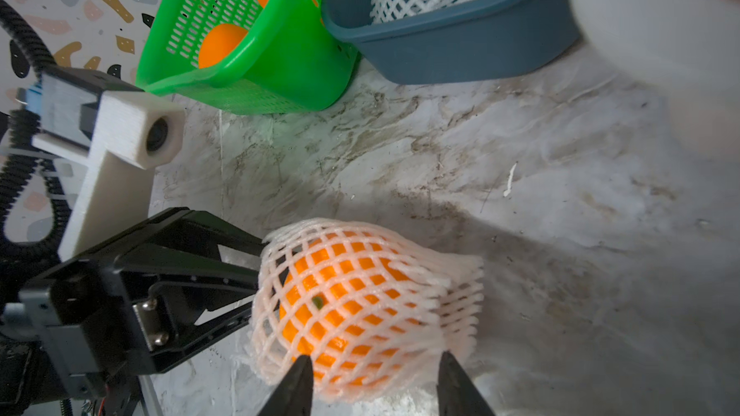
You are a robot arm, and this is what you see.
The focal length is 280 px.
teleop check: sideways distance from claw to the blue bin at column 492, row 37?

0.058m right

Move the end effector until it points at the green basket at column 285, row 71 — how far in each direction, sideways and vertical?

0.067m left and 0.082m up

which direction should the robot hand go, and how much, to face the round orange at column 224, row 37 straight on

0.155m left and 0.109m up

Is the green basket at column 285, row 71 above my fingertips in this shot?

yes

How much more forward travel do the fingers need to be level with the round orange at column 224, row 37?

0.263m

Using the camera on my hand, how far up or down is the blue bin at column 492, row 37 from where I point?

0.098m up

